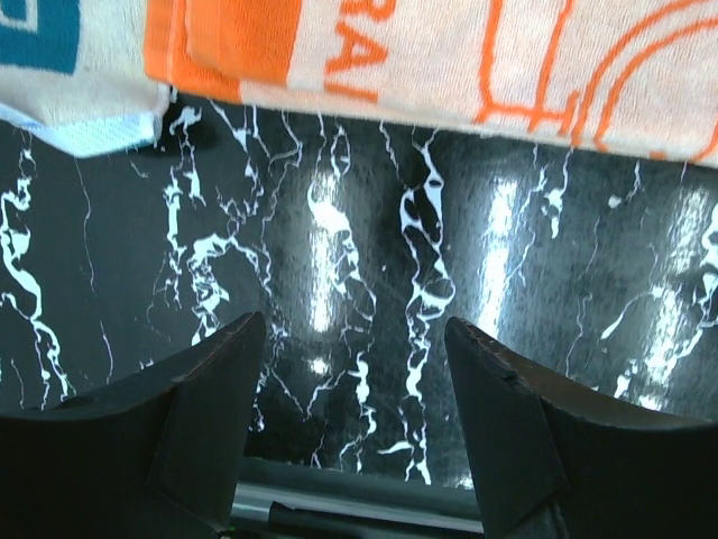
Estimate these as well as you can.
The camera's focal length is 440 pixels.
the cloth located at (607,75) lateral displacement: Right: 0.11 metres
the cloth located at (607,75) distance from lens: 0.20 metres
